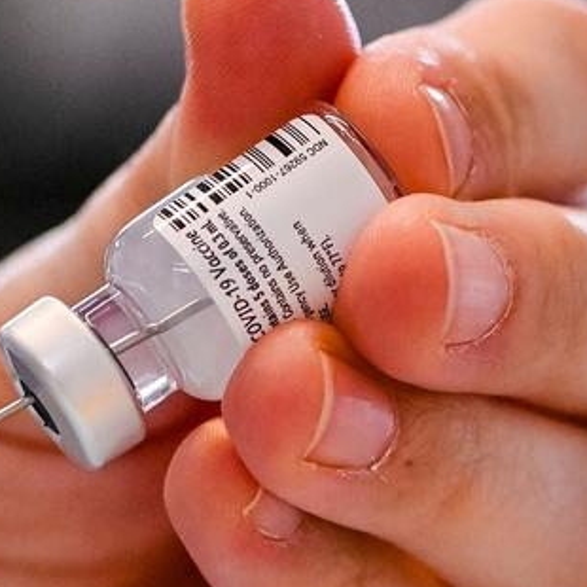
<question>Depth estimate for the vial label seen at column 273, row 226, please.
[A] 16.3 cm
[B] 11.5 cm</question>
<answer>[A] 16.3 cm</answer>
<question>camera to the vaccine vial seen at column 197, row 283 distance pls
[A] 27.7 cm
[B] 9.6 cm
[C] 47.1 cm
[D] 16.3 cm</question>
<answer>[D] 16.3 cm</answer>
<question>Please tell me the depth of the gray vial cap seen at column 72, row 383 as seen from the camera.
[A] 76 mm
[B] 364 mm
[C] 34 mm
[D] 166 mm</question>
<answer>[D] 166 mm</answer>
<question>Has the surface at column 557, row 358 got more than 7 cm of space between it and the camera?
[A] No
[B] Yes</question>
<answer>[B] Yes</answer>
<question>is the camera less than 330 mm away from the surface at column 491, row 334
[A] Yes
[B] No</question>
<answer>[A] Yes</answer>
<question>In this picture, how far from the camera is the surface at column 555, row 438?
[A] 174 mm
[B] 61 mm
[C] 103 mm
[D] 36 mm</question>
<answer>[A] 174 mm</answer>
